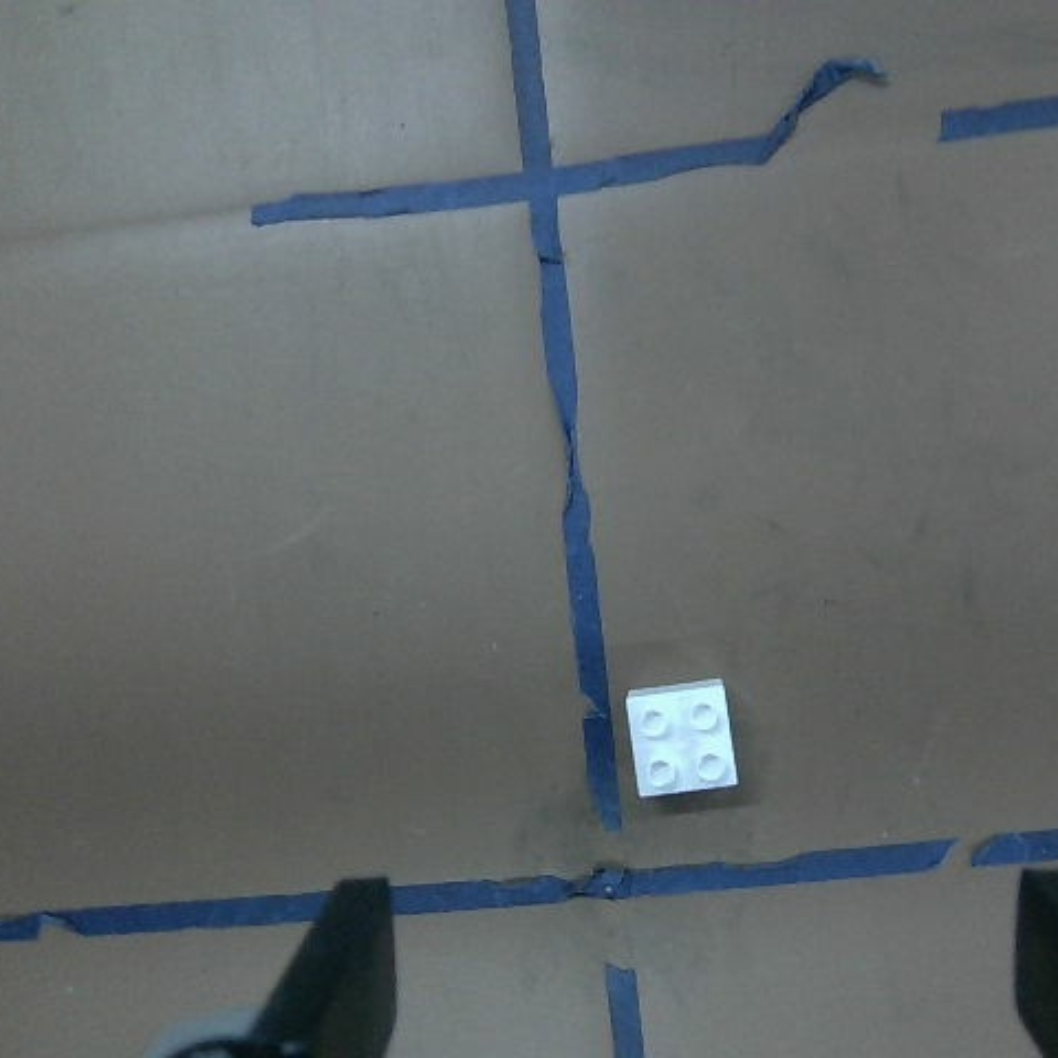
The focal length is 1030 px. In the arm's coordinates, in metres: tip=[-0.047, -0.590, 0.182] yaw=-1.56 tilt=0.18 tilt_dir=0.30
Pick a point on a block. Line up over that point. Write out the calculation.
Block: at (679, 726)
Where the gripper would land: (692, 744)
Error right in the image ≈ -0.004 m
Error up in the image ≈ 0.006 m
Image right, in the arm's axes = (cos(yaw), sin(yaw)) = (cos(-1.56), sin(-1.56)) = (0.011, -1.000)
Image up, in the arm's axes = (-sin(yaw), cos(yaw)) = (1.000, 0.011)
Move = error right · image right + error up · image up = -0.004 · (0.011, -1.000) + 0.006 · (1.000, 0.011) = (0.006, 0.004) m
New position = tip + move = (-0.047, -0.590) + (0.006, 0.004) = (-0.041, -0.586) m
Length of the move = √(0.006² + 0.004²) = 0.007 m
Lined up already (within 0.02 m)? 0.007 < 0.02, so yes
